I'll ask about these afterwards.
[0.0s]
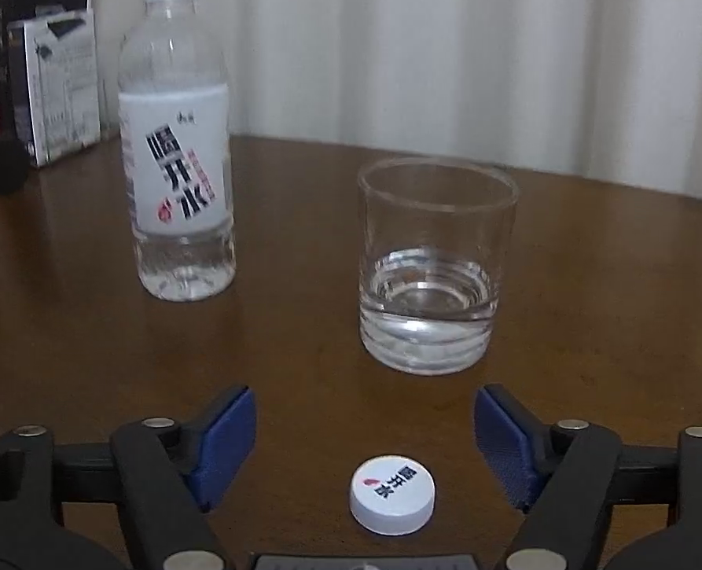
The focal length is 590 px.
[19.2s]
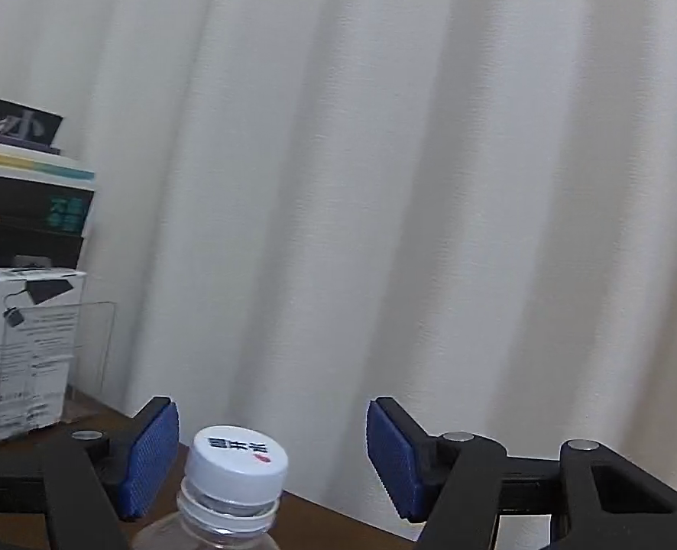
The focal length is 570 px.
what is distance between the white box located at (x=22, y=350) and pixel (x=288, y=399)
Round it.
about 10 inches
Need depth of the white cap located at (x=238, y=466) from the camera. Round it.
about 6 inches
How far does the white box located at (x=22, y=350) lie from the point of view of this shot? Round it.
about 16 inches
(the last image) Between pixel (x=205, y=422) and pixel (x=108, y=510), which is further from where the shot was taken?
pixel (x=205, y=422)
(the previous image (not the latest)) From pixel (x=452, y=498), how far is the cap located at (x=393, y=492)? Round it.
about 1 inch
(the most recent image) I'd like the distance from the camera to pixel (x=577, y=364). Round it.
about 19 inches
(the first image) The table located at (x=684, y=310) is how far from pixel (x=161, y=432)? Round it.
about 13 inches
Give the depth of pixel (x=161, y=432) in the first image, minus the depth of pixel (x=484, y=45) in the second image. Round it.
-15 inches
